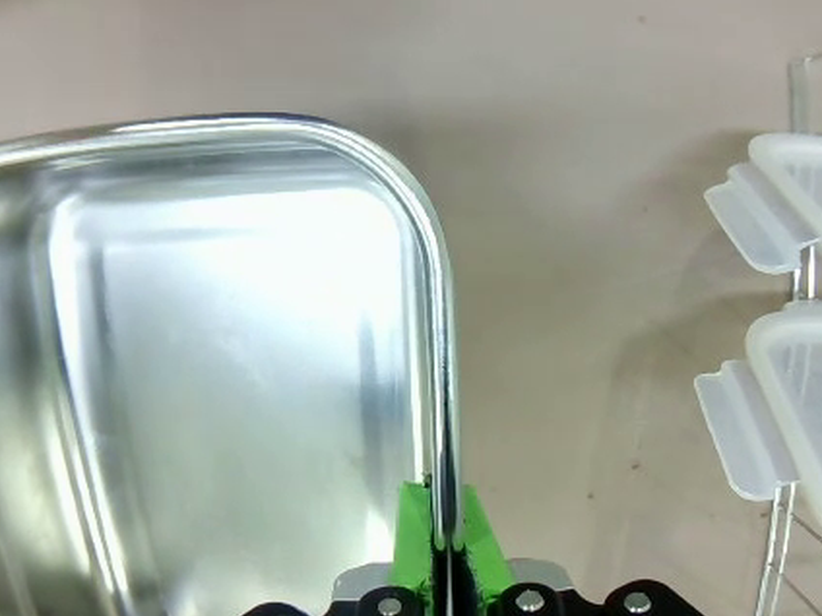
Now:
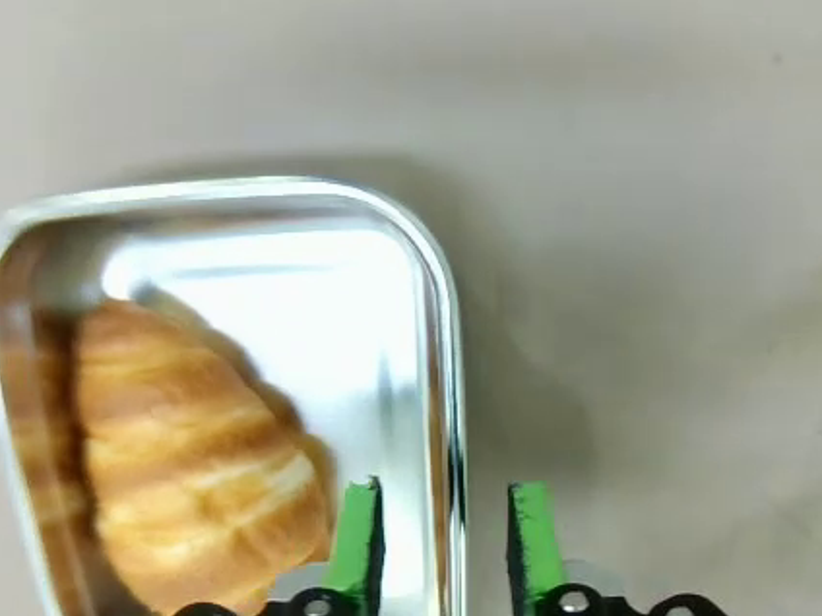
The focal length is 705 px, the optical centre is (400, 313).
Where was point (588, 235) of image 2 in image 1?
[511, 127]
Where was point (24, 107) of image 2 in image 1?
[125, 39]
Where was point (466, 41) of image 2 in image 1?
[434, 4]
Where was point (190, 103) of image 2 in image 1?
[250, 39]
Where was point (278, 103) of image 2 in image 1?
[310, 40]
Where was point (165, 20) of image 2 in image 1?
out of view
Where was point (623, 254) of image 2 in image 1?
[535, 140]
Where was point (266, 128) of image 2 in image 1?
[301, 56]
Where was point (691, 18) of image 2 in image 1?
out of view
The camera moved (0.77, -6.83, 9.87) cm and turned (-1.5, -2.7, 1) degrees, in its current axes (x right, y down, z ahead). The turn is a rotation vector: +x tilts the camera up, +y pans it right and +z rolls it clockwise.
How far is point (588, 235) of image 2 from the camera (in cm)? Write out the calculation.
In image 1: (511, 127)
Lens distortion: small
With the camera's turn undone = (511, 127) rotated by (1.5, 2.7, -1) degrees = (543, 103)
Disparity in y = 103 - 235 = -132 px
Pixels from centre = 103 - 313 = -210 px
Depth = (focal length * move down - pixels from centre * move ahead) / disparity = (705 * (-6.83) - (-210) * 9.87) / (-132) = (-4815.15 - (-2072.7)) / (-132) = -2742.45 / (-132) = 20.8 cm
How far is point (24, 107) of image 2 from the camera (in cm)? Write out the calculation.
In image 1: (125, 39)
Lens distortion: too large to triangulate
Depth ~ 21.1 cm
